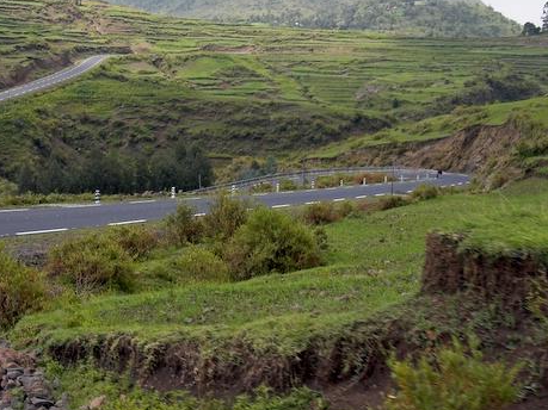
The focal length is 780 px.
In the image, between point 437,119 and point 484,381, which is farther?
point 437,119

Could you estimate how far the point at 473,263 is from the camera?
716 cm

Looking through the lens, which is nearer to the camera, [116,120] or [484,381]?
[484,381]

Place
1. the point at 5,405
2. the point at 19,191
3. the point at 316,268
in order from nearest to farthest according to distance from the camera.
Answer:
the point at 5,405 < the point at 316,268 < the point at 19,191

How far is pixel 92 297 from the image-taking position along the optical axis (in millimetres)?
12852

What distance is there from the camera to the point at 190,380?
26.3 ft

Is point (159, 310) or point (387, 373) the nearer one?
point (387, 373)

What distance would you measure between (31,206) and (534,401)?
23.3 meters

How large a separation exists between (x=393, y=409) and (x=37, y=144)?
190 feet

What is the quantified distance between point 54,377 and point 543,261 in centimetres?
591

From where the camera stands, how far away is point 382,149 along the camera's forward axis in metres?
58.5

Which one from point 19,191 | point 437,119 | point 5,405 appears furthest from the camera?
point 437,119

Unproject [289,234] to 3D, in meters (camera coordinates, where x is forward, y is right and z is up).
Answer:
(14.53, 0.28, -0.54)

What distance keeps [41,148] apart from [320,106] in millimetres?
30353

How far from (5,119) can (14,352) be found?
5366 centimetres

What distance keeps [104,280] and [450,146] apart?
42469 millimetres

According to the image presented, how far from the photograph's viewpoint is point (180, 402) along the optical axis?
25.7 feet

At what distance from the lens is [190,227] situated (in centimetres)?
1859

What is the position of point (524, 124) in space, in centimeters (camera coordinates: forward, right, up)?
(4156, 1321, 428)

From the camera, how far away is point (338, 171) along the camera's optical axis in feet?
152

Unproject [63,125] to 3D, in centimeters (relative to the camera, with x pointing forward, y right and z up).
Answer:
(6603, -1817, 686)

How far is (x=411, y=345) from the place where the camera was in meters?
6.82

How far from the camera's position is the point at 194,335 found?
845cm
